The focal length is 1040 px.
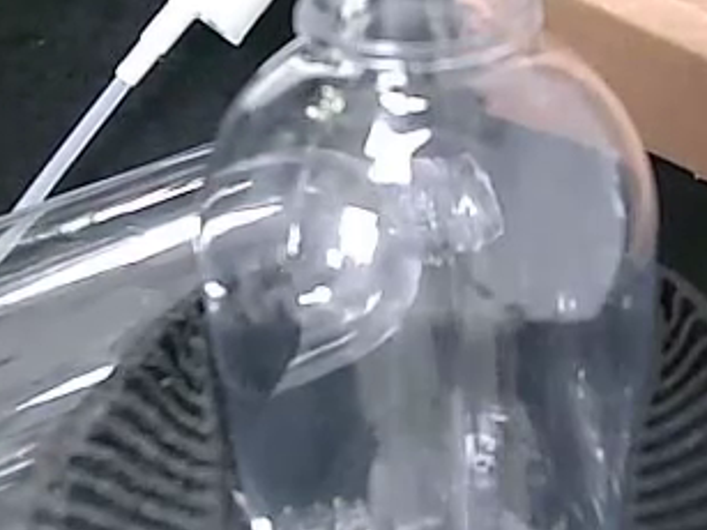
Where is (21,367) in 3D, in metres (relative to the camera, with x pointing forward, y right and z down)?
(0.187, -0.055, 0.017)

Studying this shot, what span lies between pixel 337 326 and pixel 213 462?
0.017 meters

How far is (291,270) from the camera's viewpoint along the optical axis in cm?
10.5

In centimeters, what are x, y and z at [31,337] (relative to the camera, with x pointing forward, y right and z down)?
(18.8, -5.4, 1.2)

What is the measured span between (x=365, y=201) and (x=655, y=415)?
0.036 meters

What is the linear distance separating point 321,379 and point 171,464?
1.6 centimetres

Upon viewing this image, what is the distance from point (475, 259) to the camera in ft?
0.329

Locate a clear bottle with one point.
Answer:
(429, 139)

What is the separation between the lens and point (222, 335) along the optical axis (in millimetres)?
111

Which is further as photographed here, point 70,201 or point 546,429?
point 70,201

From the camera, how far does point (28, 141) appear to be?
193 millimetres

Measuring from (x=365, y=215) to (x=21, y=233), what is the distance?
0.348 ft

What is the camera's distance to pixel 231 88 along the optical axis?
0.635 ft

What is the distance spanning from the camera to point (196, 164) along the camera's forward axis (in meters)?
0.192

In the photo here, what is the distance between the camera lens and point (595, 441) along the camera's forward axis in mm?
108

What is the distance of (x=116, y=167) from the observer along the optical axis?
192mm

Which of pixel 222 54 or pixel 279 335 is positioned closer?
pixel 279 335
